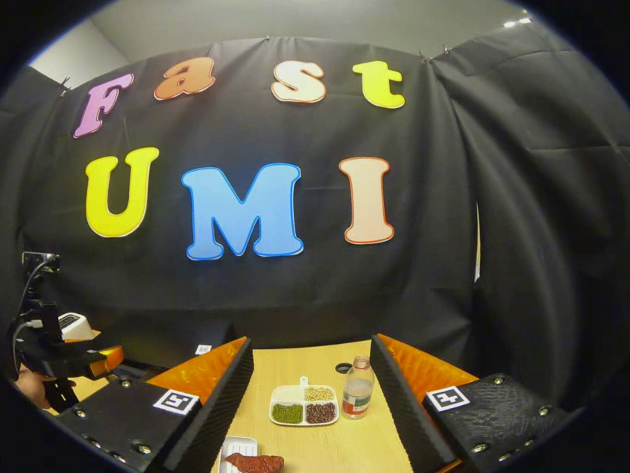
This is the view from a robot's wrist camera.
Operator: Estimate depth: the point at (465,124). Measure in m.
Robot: Roughly 0.688 m
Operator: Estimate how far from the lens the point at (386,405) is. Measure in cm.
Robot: Roughly 40.5 cm
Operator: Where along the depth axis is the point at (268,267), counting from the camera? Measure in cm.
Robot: Roughly 68.0 cm
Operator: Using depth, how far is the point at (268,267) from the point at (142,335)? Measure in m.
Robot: Roughly 0.418 m
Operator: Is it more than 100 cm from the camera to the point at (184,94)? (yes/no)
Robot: No
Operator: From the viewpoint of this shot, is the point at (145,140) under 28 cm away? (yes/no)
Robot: No
